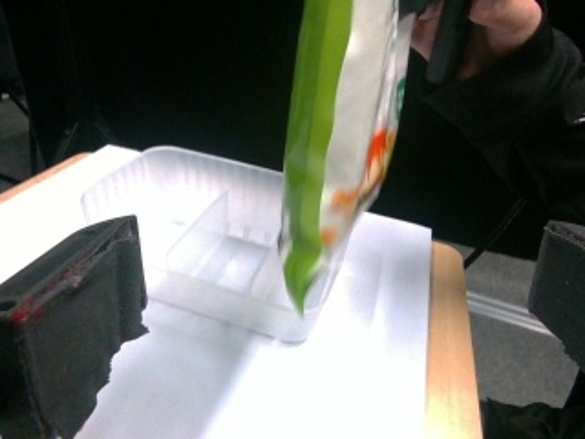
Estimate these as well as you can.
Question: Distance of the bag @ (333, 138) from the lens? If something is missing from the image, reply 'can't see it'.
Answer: Approximately 6.0 inches.

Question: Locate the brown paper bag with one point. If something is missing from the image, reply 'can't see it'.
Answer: can't see it

